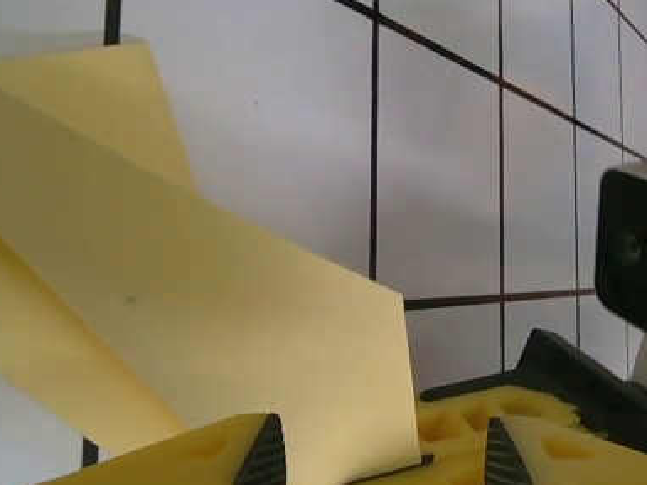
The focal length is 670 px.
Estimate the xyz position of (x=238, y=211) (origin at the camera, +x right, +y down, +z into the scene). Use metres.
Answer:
(-0.022, -0.008, 0.178)

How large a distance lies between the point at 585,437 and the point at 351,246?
138 millimetres

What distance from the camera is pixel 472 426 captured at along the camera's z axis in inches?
6.41

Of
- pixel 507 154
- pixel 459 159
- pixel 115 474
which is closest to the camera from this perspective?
pixel 115 474

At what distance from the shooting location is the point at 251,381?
0.125 meters

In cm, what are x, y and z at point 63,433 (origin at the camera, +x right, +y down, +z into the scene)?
(-5.2, 3.8, 14.1)

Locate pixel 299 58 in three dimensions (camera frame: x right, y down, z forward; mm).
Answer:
(-7, -55, 196)

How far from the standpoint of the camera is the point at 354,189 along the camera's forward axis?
0.216 meters

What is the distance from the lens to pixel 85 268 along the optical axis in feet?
0.380

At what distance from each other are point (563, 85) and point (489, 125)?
10.6 cm

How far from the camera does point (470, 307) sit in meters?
0.276

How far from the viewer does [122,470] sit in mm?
77

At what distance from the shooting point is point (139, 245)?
0.115m

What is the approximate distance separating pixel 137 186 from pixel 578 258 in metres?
0.320

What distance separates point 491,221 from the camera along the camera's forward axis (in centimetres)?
29.1

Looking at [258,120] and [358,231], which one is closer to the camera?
[258,120]

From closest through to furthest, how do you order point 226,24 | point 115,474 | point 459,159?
1. point 115,474
2. point 226,24
3. point 459,159

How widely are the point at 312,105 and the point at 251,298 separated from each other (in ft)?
0.318

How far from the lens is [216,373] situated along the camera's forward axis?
123 mm

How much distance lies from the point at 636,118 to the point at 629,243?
370 mm

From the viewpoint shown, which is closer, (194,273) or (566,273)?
(194,273)

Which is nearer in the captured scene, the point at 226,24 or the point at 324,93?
the point at 226,24

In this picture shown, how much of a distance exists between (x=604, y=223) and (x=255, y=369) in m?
0.103
